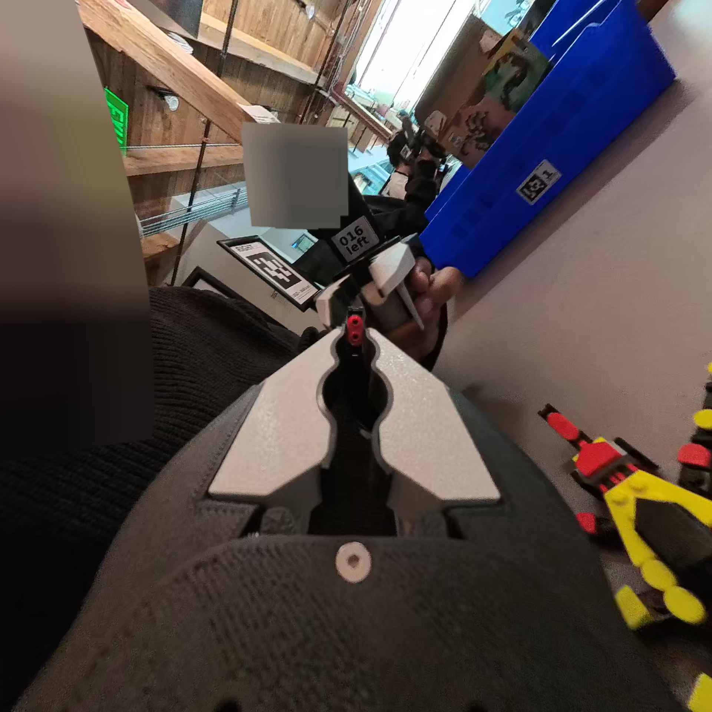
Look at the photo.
Prompt: Depth estimate for pixel (425, 461), please.
Response: Around 71mm.

Prompt: Which lies at a shorter distance from the camera: the table located at (512, 341) or the blue bin located at (539, 154)?
Response: The table.

Prompt: How much deeper does pixel (662, 449) sit in the image than pixel (478, 471)?
Response: Around 58mm.

